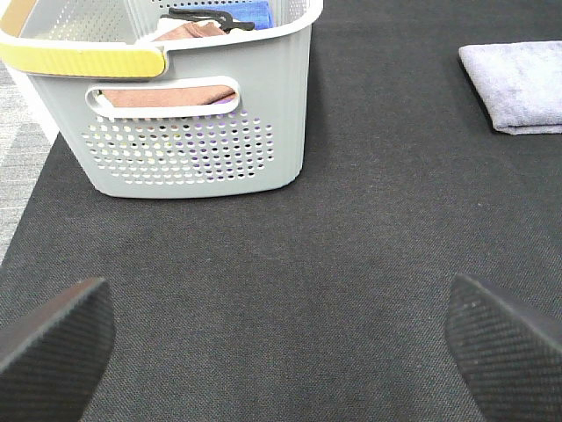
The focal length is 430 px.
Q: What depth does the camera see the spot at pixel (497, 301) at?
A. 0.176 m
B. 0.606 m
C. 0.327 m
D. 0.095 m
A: D
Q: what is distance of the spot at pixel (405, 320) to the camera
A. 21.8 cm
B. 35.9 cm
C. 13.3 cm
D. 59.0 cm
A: B
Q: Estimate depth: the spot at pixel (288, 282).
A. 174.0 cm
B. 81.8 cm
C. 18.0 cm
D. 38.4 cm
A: D
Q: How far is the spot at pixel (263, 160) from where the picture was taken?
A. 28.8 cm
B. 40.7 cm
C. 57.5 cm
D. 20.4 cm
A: B
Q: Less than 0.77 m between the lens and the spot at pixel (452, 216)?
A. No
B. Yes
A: B
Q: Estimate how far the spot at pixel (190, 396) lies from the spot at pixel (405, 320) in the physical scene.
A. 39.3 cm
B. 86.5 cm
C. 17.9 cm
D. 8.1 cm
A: C
